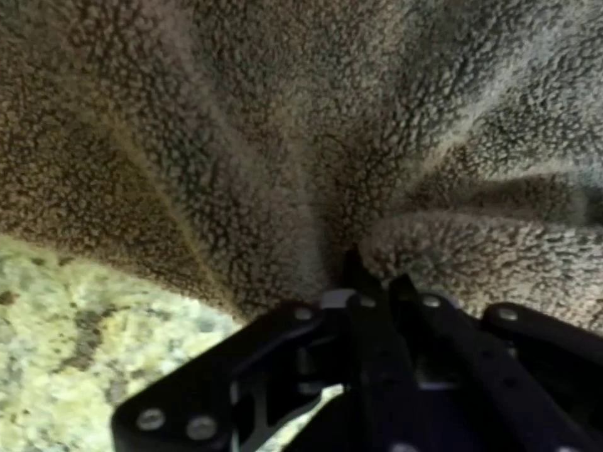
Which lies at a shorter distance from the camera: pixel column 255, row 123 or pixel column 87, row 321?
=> Pixel column 255, row 123
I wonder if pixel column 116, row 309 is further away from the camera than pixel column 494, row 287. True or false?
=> True
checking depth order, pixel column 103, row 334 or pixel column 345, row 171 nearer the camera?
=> Pixel column 345, row 171
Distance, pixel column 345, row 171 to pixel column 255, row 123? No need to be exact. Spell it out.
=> Four centimetres
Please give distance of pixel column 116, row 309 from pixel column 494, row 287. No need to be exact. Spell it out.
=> Fifteen centimetres
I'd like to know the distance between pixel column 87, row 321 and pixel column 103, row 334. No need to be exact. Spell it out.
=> One centimetre
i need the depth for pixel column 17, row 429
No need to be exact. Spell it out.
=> Nineteen centimetres
